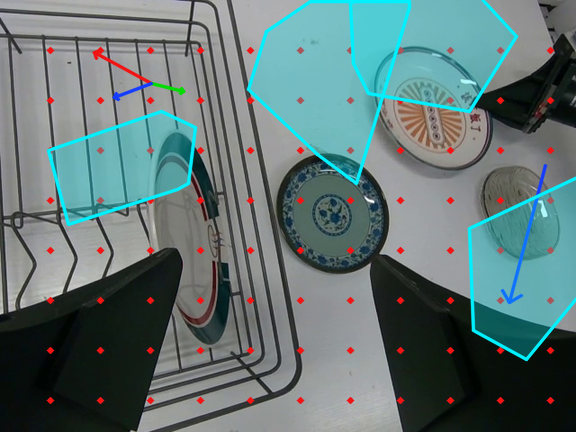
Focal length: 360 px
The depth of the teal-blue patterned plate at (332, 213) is forty-four centimetres.
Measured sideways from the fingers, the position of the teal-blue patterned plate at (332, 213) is six centimetres right.
